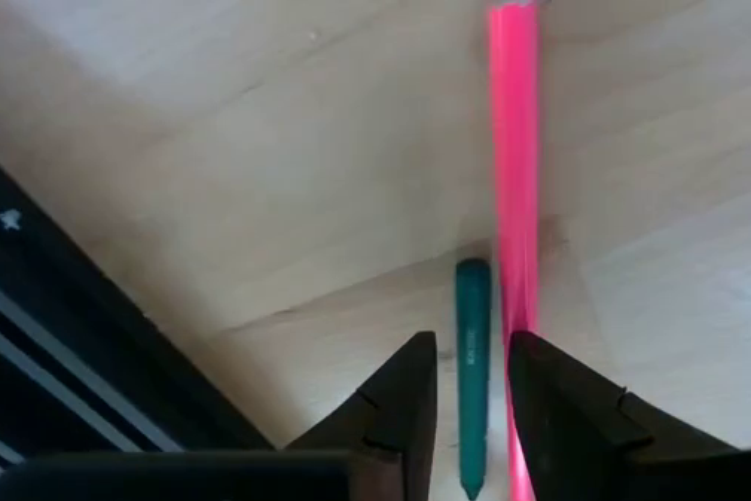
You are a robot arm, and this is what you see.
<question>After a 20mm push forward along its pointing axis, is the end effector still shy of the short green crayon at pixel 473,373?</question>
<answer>no</answer>
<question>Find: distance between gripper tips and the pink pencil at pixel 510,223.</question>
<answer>roughly 0.032m</answer>
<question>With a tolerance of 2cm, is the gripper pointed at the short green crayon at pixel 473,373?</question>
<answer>yes</answer>
